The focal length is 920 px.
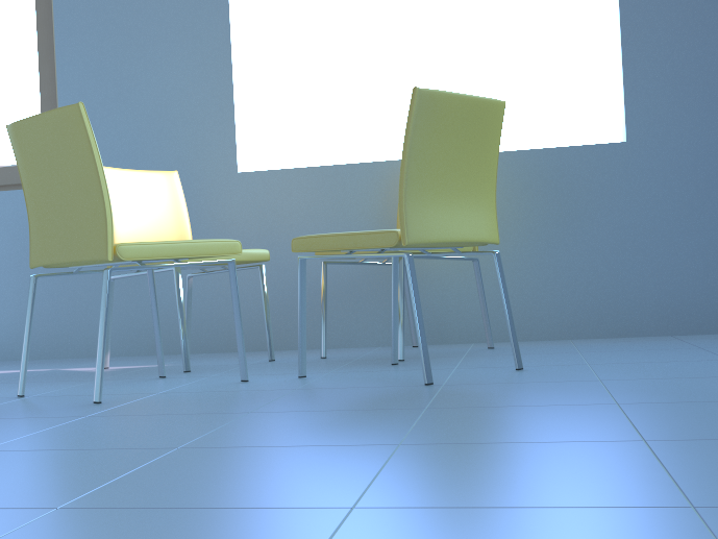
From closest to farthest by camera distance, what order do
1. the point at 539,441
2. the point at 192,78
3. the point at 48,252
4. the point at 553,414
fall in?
the point at 539,441 → the point at 553,414 → the point at 48,252 → the point at 192,78

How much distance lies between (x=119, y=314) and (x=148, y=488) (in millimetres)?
2676

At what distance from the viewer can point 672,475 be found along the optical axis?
3.60 feet

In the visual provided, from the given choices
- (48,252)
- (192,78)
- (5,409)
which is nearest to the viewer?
(5,409)

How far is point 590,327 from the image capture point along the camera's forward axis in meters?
3.42

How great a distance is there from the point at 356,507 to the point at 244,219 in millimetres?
2713

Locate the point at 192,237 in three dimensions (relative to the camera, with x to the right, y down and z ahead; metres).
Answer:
(-0.67, -0.13, 3.69)

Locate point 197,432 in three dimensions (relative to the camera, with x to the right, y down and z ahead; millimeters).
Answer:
(-284, 286, 1611)

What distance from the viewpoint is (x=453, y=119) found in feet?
7.40

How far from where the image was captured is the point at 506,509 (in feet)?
3.20

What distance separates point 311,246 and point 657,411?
42.7 inches

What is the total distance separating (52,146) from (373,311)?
1.63 metres

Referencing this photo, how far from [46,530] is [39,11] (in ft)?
11.0

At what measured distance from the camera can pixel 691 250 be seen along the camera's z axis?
11.0 ft

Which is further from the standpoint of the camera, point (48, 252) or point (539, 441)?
point (48, 252)

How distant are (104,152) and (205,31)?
64cm

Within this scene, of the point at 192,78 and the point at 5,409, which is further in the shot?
the point at 192,78

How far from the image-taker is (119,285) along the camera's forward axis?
374cm

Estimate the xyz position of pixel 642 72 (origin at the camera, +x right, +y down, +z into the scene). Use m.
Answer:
(1.03, -0.71, 3.39)

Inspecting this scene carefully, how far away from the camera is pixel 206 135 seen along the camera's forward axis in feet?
12.1

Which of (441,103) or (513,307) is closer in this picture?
(441,103)

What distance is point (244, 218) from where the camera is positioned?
3.65m

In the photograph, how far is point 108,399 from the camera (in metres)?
2.19
